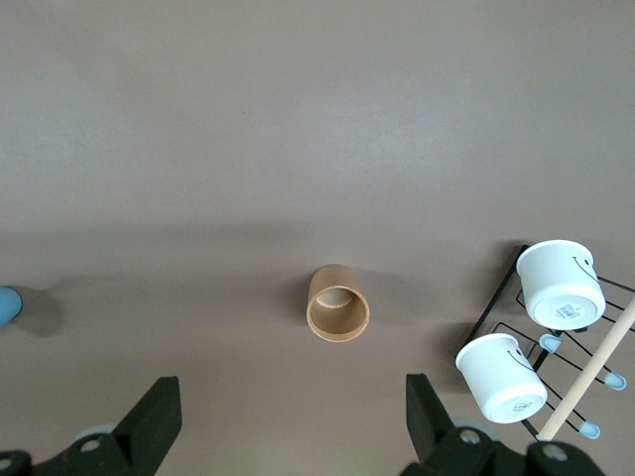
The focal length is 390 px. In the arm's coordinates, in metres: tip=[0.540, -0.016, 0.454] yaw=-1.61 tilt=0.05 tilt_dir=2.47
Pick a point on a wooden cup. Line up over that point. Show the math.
Wooden cup: at (338, 311)
Going straight down, the gripper lands at: (317, 233)
Gap right in the image ≈ 0.032 m
Gap up in the image ≈ -0.118 m
Image right, in the arm's axes = (cos(yaw), sin(yaw)) = (cos(-1.61), sin(-1.61)) = (-0.039, -0.999)
Image up, in the arm's axes = (-sin(yaw), cos(yaw)) = (0.999, -0.039)
Move = gap right × image right + gap up × image up = 0.032 × (-0.039, -0.999) + (-0.118) × (0.999, -0.039) = (-0.119, -0.027) m
Goal = tip + move = (0.540, -0.016) + (-0.119, -0.027) = (0.421, -0.043) m
Length of the move = √((-0.119)² + (-0.027)²) = 0.122 m
Already lined up (within 0.02 m)? 0.122 ≥ 0.02, so no
